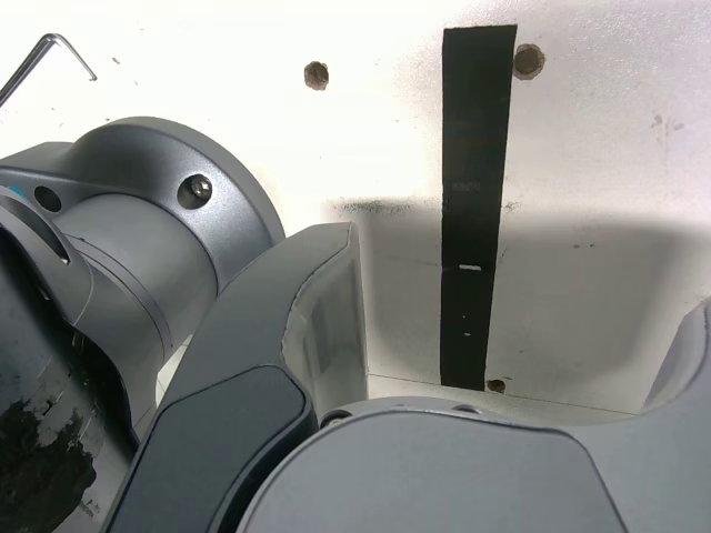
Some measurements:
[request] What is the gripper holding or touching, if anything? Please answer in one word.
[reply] Nothing
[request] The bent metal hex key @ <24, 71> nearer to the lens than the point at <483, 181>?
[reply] No.
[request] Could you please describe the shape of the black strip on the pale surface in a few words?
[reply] Long, narrow and roughly rectangular
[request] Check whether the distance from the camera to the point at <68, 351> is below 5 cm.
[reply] No.
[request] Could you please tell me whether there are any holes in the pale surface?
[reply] Yes, there are holes in the pale surface.
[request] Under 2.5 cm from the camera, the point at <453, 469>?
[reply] No.
